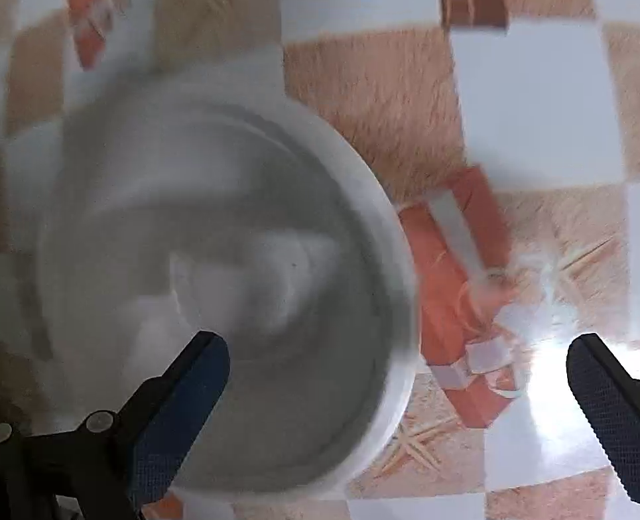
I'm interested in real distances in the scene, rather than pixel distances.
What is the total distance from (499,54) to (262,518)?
236 mm

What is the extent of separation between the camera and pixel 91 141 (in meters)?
0.167

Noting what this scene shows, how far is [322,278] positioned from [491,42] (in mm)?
105

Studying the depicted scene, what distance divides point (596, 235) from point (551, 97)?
5.4 cm

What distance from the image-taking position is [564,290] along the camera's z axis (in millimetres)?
131

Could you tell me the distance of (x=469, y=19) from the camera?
0.123 meters

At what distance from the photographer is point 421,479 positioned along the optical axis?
0.157 metres

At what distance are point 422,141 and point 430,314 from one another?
6.2 centimetres

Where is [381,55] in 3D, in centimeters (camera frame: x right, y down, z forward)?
(2.0, -7.3, 13.3)

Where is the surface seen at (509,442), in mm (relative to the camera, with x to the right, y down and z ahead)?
(75, 79, 146)

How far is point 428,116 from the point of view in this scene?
0.133 m

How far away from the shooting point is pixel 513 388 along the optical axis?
142 mm

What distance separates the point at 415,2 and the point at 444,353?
0.435ft

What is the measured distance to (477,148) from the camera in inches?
5.15

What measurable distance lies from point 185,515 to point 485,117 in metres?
0.248

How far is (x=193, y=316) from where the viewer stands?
16.0 centimetres

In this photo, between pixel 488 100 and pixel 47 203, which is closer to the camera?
pixel 488 100

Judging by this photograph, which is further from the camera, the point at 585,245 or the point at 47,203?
the point at 47,203

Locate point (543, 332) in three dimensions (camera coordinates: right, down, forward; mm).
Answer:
(82, 29, 136)

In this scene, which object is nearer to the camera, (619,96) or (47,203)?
(619,96)

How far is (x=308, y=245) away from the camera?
14.2cm
